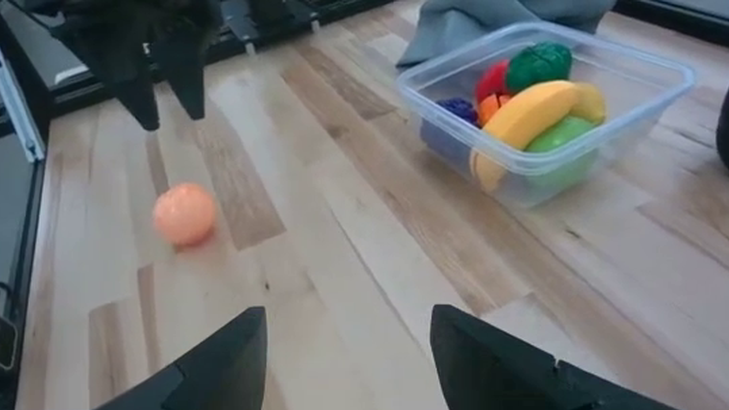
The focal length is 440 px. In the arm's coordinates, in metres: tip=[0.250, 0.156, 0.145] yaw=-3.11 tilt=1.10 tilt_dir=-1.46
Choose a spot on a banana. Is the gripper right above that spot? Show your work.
Banana: pixel (540, 114)
Spot straight below the gripper: below the image
Error right in the image ≈ 0.145 m
Error up in the image ≈ 0.231 m
Image right, in the arm's axes = (cos(yaw), sin(yaw)) = (cos(-3.11), sin(-3.11)) = (-1.000, -0.032)
Image up, in the arm's axes = (-sin(yaw), cos(yaw)) = (0.032, -1.000)
Move = error right × image right + error up × image up = 0.145 × (-1.000, -0.032) + 0.231 × (0.032, -1.000) = (-0.138, -0.236) m
Goal = tip + move = (0.250, 0.156) + (-0.138, -0.236) = (0.112, -0.080) m
Distance to move = √((-0.138)² + (-0.236)²) = 0.273 m
Lined up (within 0.02 m)? 0.273 ≥ 0.02, so no
